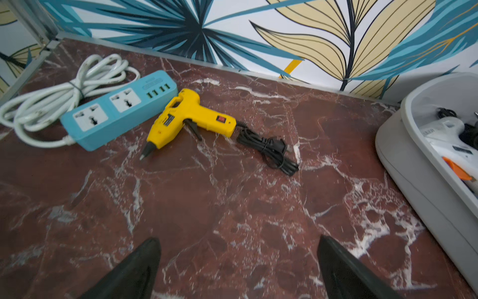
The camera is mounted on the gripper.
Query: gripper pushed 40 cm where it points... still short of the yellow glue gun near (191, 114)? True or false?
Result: False.
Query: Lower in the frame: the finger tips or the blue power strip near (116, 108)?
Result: The finger tips.
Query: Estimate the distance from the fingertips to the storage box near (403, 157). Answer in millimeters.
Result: About 327 mm.
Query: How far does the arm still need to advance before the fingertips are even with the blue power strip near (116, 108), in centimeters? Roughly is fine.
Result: About 18 cm.
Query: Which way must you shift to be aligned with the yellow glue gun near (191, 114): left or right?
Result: Left.
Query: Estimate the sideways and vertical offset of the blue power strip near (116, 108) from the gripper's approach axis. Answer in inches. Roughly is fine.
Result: Left 7 in and up 1 in.
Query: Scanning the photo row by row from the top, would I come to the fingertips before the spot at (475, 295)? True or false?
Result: True.
